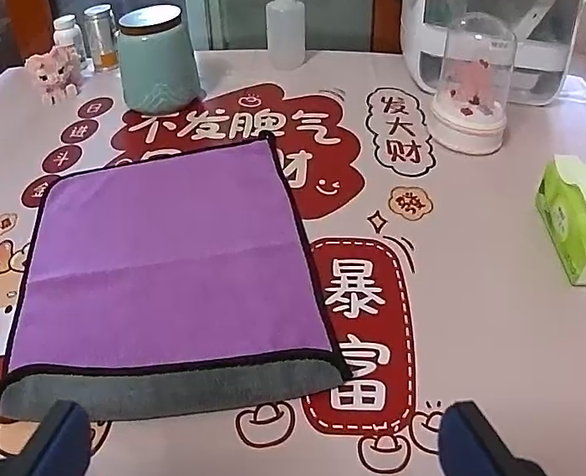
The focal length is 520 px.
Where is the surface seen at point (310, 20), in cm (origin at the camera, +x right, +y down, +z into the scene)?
(3.5, -39.5, 87.2)

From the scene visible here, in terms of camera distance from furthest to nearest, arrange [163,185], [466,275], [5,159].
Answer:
[5,159], [163,185], [466,275]

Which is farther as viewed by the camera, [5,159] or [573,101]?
[573,101]

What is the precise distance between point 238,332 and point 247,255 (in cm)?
9.1

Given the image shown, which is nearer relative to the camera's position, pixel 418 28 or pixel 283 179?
pixel 283 179

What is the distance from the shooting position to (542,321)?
437 mm

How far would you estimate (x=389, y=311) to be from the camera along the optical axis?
448 mm

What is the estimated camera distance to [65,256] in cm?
49.2

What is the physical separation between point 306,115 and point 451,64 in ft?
0.689

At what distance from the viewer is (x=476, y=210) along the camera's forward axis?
1.795ft

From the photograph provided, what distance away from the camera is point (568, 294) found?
46.0cm

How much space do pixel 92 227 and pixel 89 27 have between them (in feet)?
1.488

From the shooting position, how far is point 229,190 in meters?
0.564

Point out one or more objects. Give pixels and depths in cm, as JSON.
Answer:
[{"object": "towel", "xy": [171, 268], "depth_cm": 48.0}]

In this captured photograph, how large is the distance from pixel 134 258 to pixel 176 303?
77mm

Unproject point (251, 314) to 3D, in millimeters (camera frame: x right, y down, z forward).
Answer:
(-36, 67, 442)

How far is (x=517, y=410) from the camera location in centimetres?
37.3

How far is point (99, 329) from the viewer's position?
1.402 ft
